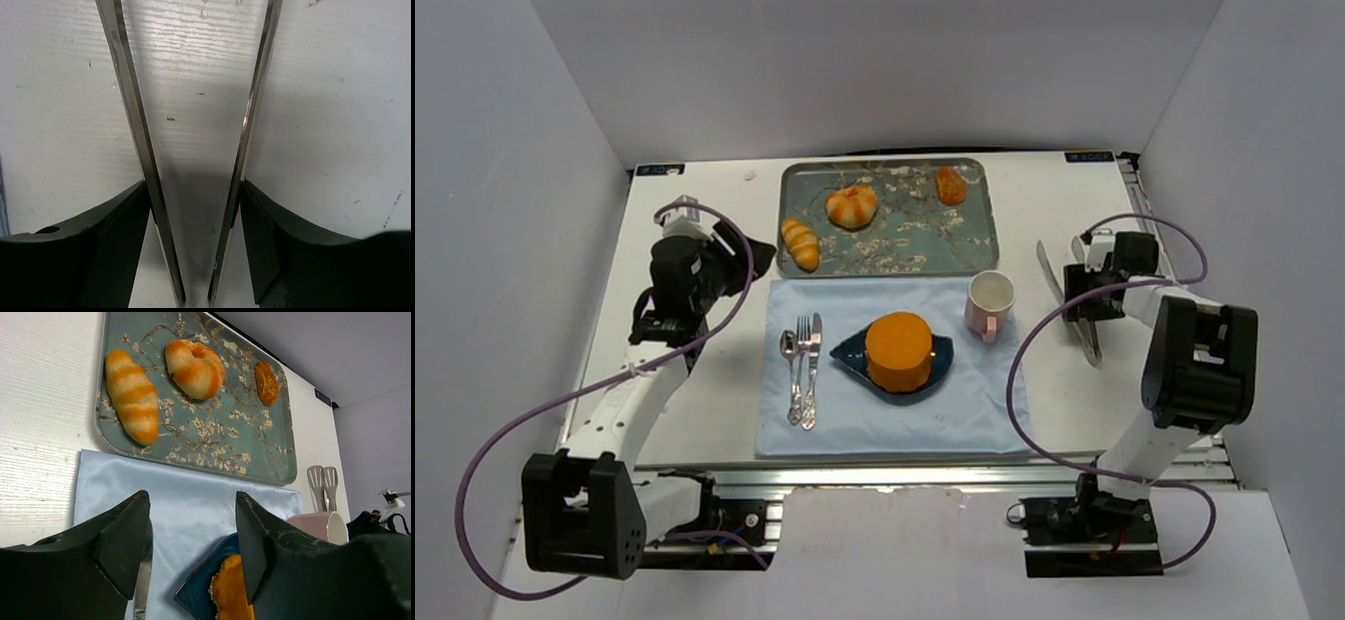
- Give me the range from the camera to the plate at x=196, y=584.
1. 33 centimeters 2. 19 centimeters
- 1.
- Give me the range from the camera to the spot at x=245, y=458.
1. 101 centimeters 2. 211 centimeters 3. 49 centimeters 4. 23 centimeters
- 3.
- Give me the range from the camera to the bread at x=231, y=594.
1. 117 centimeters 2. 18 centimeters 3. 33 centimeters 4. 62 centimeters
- 3.
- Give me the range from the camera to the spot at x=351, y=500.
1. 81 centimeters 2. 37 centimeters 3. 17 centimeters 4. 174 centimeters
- 1.
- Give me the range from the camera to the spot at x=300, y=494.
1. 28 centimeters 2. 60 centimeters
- 2.
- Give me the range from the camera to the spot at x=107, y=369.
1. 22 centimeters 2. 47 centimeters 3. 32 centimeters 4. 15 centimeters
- 3.
